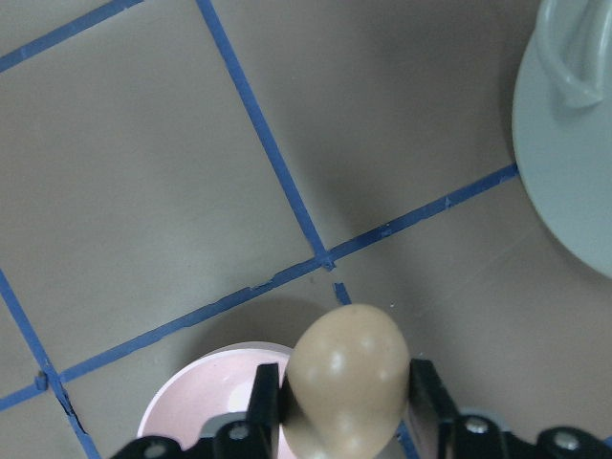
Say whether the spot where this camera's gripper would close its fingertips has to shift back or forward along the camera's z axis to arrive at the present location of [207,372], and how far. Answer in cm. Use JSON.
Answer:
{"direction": "forward", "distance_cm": 17.1}

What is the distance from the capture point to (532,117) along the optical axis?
0.286 m

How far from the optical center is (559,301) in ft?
1.157

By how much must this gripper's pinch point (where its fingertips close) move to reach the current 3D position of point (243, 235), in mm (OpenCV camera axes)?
(-64, -54, 187)

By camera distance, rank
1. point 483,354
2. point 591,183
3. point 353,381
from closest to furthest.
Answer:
point 353,381, point 591,183, point 483,354

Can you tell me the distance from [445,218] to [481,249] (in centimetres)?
3.8

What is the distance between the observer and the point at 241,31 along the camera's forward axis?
1.090ft

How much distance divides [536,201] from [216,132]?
24.0 centimetres

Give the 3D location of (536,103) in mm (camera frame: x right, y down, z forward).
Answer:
(143, -80, 277)

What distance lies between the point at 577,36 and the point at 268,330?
28.1cm

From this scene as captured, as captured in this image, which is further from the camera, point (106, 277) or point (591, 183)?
point (106, 277)

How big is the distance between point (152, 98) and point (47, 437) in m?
0.288

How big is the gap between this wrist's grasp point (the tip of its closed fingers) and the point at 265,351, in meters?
0.137

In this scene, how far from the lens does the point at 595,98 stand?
0.724 ft

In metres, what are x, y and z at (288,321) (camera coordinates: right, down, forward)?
(-0.016, 0.072, 0.354)

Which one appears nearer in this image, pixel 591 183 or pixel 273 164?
pixel 591 183

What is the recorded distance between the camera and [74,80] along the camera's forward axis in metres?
0.335

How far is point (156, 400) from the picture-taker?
288 mm

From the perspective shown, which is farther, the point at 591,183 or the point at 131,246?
the point at 131,246

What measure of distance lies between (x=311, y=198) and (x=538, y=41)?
0.181 meters

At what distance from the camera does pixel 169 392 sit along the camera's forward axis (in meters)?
0.301

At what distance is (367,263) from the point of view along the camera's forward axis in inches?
13.76

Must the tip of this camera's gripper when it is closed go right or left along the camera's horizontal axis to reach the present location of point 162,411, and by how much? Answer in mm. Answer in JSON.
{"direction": "left", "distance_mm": 113}

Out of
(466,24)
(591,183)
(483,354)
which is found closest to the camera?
(591,183)

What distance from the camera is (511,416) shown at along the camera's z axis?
362 millimetres

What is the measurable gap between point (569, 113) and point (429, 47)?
0.411ft

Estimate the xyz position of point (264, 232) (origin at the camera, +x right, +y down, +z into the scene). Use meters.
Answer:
(-0.035, 0.001, 0.347)
